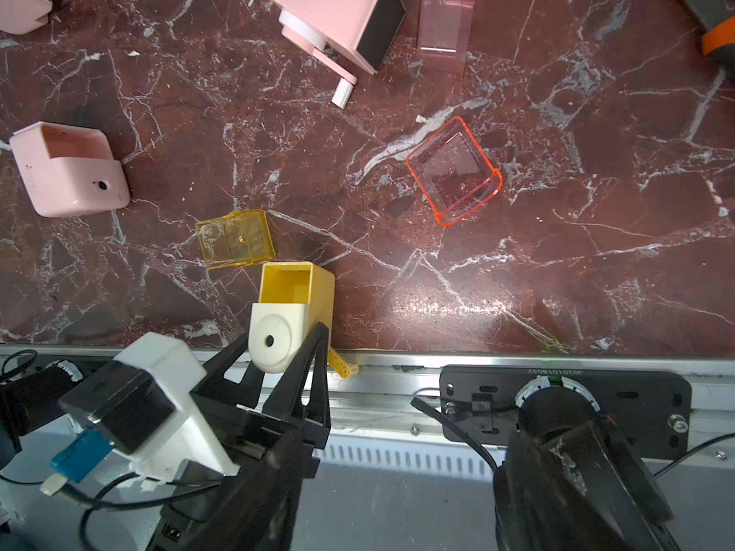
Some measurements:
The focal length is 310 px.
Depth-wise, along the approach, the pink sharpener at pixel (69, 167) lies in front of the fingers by 0.24 m.
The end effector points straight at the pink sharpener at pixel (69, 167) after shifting 0.32 m left and 0.04 m up.
